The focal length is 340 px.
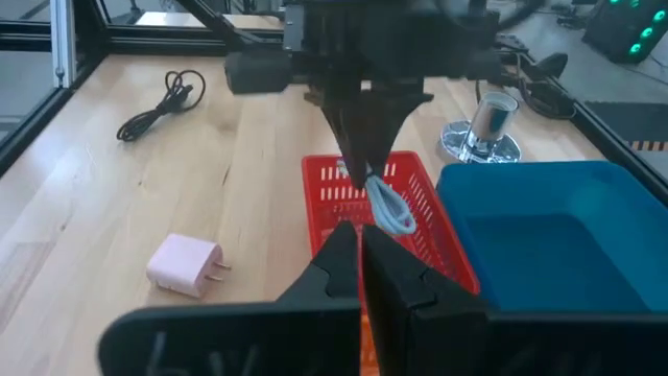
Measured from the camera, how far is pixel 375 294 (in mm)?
85

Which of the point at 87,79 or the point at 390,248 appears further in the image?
the point at 87,79

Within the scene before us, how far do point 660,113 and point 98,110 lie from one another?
3.104 m

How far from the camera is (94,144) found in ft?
1.294

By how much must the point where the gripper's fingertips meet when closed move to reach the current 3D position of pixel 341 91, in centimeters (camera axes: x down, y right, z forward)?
(-7.7, -0.5, 9.8)

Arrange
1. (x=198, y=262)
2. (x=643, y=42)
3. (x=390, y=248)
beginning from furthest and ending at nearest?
(x=643, y=42) → (x=198, y=262) → (x=390, y=248)

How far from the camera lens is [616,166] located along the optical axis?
12.76 inches

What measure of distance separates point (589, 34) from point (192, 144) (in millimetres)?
3810

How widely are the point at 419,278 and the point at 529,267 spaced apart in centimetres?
30.4

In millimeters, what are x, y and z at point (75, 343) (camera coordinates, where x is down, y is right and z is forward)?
(113, -188, 244)

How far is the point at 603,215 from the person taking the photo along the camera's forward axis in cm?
33.5

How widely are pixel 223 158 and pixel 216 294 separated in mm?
170

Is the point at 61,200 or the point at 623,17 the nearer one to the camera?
the point at 61,200

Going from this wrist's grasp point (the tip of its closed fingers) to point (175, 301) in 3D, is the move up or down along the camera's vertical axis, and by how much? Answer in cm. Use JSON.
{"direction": "down", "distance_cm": 7.3}

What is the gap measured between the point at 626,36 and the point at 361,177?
140.04 inches

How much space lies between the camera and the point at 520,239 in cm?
33.9

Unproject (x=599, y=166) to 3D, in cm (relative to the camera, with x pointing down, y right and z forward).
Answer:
(-2.1, 26.1, 32.8)

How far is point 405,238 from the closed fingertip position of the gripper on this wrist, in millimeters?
231

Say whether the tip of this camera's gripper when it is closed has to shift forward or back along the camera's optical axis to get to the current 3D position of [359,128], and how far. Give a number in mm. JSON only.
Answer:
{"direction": "forward", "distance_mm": 112}

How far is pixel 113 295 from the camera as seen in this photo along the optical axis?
0.272 metres

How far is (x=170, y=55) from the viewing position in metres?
0.557

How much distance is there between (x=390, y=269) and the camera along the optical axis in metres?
0.075

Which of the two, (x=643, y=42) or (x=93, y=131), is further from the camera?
(x=643, y=42)

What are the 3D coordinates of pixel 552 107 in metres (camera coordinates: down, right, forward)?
(-0.119, 0.325, 0.496)

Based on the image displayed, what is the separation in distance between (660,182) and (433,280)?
1.582 feet

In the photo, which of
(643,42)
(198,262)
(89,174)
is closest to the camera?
(198,262)

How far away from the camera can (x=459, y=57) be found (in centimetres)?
17.4
